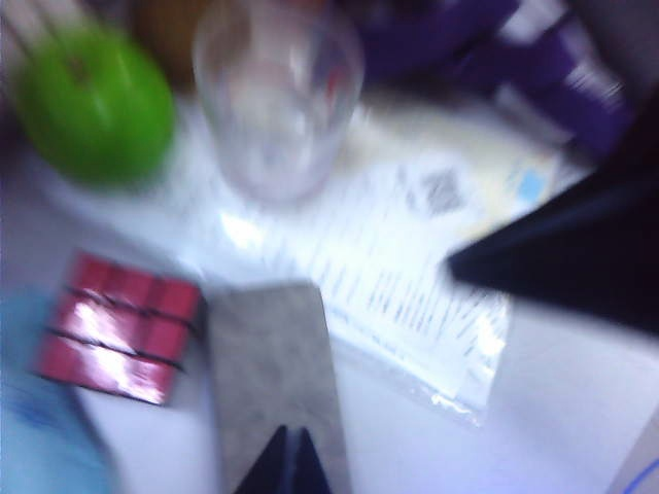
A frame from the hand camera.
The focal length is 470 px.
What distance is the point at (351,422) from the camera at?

28.0 centimeters

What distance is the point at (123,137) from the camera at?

24.2 centimeters

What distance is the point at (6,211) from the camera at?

27.6 centimeters

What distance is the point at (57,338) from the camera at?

21.4 centimeters

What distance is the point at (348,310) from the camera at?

29.5 centimeters

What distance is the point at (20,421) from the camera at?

22.0 centimeters

